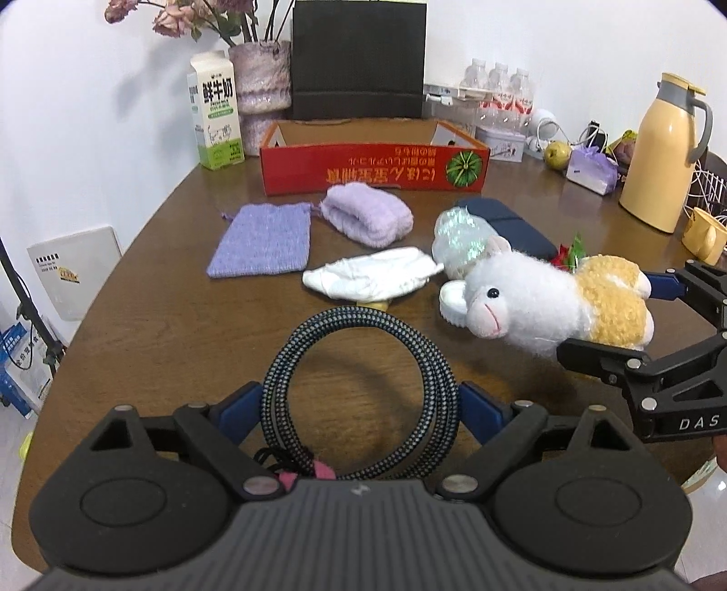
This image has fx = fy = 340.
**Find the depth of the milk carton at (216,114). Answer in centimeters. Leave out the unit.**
49.9

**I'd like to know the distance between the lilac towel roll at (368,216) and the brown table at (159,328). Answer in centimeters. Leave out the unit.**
21.1

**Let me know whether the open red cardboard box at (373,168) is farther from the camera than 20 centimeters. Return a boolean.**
true

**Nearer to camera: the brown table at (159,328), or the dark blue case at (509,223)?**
brown table

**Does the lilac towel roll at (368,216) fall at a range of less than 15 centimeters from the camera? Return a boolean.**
false

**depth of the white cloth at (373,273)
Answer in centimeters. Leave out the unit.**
26.3

